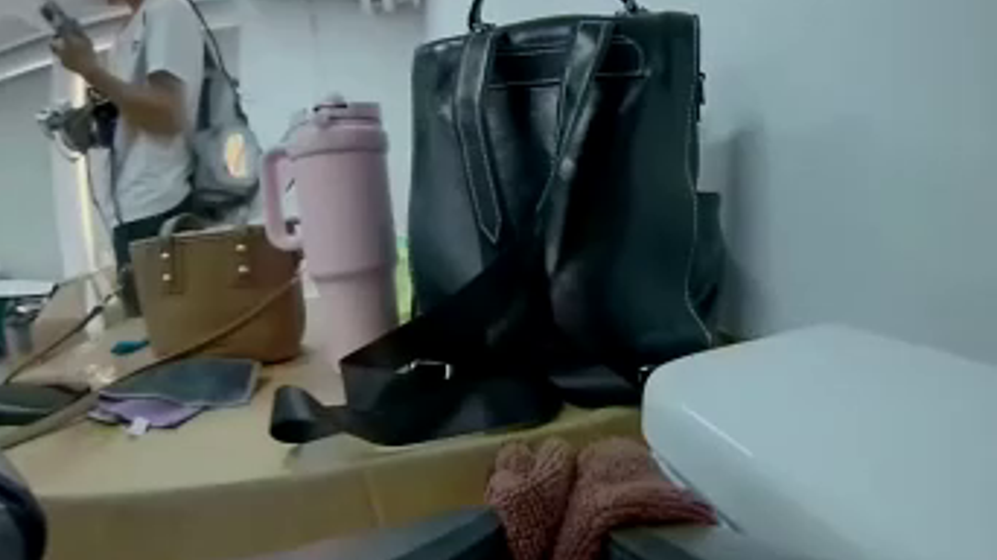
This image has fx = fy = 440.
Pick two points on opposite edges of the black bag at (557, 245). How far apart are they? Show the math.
Actual span ≈ 25.9 cm
Edge pixels: (412, 186), (712, 308)
Span in the image = sqrt((712 - 412)^2 + (308 - 186)^2) = 324 px
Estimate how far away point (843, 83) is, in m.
0.269
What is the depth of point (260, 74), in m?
3.094
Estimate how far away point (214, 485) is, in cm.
20.3
